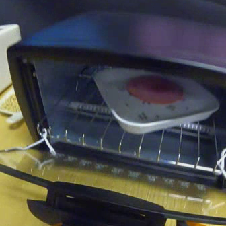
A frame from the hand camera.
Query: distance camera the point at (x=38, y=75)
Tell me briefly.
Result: Roughly 23.0 centimeters from the viewpoint.
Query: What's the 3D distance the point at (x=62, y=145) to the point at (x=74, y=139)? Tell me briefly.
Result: I get 1.9 centimeters.
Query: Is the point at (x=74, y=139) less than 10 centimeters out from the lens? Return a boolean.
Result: False
